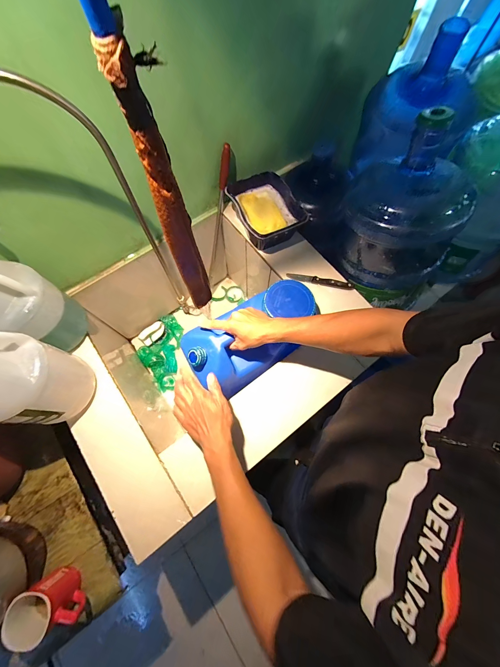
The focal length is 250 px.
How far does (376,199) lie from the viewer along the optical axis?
0.526m

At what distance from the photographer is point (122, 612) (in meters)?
1.175

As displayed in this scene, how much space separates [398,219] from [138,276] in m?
0.841

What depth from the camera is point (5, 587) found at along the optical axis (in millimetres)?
444

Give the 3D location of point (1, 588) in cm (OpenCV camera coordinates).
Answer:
(-43.0, 44.1, 43.9)

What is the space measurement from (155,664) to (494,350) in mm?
1815

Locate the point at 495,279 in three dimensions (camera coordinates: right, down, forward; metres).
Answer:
(1.373, -0.301, 1.423)

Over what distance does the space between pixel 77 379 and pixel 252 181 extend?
2.168ft

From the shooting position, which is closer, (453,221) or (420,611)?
(420,611)

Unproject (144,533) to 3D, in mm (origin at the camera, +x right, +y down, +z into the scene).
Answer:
(-208, 394, 500)

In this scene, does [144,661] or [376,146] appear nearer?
[376,146]

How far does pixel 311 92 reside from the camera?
69.3 centimetres

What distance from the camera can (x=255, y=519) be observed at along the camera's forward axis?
1.155 ft

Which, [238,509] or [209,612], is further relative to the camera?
[209,612]

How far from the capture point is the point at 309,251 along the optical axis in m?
0.720

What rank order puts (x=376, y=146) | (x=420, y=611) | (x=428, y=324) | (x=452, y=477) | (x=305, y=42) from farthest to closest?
(x=376, y=146)
(x=305, y=42)
(x=428, y=324)
(x=452, y=477)
(x=420, y=611)

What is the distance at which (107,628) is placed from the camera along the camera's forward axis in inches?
44.54

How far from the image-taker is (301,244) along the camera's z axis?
72.6 centimetres

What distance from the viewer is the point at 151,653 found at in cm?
113.3

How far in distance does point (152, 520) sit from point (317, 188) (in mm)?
948

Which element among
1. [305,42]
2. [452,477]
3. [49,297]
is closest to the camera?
[452,477]

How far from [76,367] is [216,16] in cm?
80.3

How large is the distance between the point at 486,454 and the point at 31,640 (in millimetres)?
717
